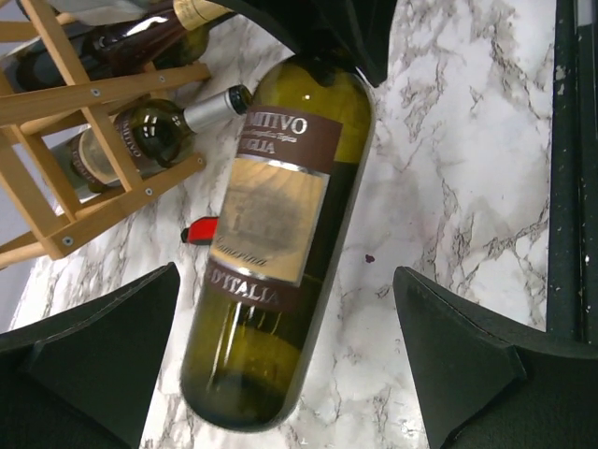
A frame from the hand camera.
Relative to the wooden wine rack located at 35,114, the wine bottle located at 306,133 is on the right in the image.
Compared with the wine bottle, the wooden wine rack located at 35,114 is, in distance from the camera, farther.
